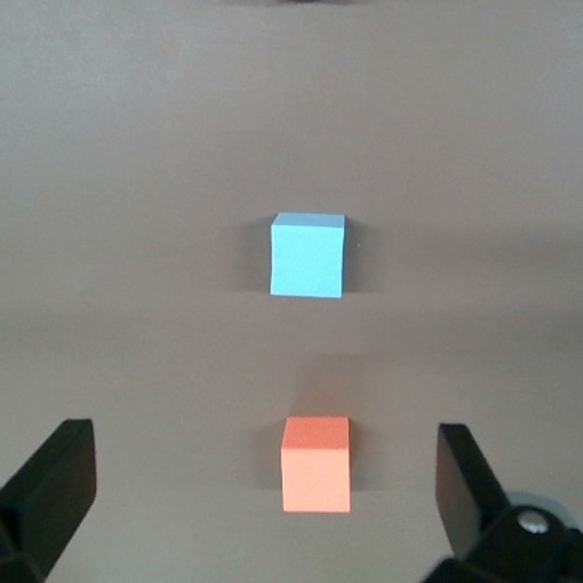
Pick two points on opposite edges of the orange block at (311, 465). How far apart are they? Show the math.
Actual span ≈ 6.1 cm
Edge pixels: (281, 465), (350, 465)
Apparent span = 350 - 281 = 69 px
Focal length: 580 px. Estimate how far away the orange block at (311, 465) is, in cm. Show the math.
Distance from the camera = focal length × actual span / apparent span = 580 × 6.1 / 69 = 51.3 cm
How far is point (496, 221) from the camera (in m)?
0.524
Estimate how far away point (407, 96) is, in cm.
50.8
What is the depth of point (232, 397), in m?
0.570
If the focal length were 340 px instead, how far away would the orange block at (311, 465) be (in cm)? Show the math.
Distance from the camera = focal length × actual span / apparent span = 340 × 6.1 / 69 = 30.1 cm
